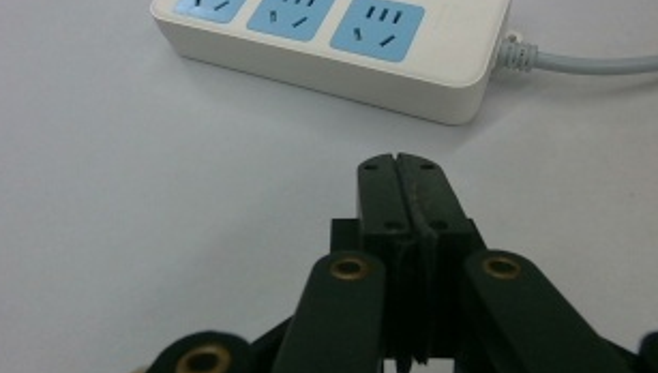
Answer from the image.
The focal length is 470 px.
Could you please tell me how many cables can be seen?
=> There is one cable in view.
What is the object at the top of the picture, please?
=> A white power strip
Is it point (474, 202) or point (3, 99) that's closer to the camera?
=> It looks like point (474, 202) is nearer.
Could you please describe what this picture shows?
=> A closed black gripper points towards a white power strip with blue socket panels and a grey cable, lying on a plain pale surface.
